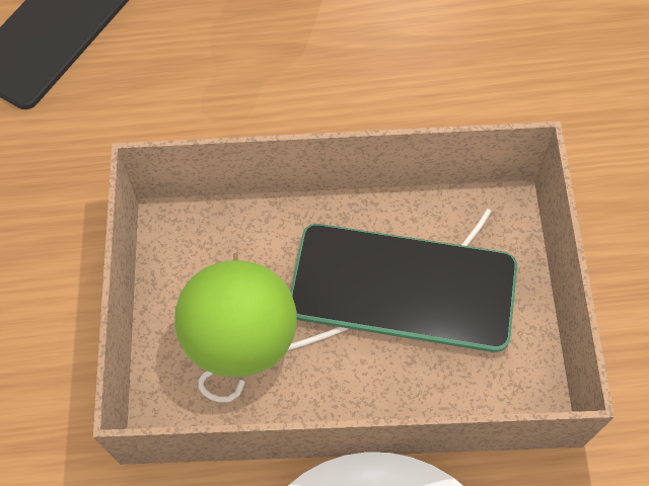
- camera depth of the phone at <405, 287>: 63cm
- range to the spot at pixel <445, 106>: 71cm
- viewer distance to the spot at pixel <469, 393>: 61cm
- depth to the spot at pixel <176, 270>: 65cm
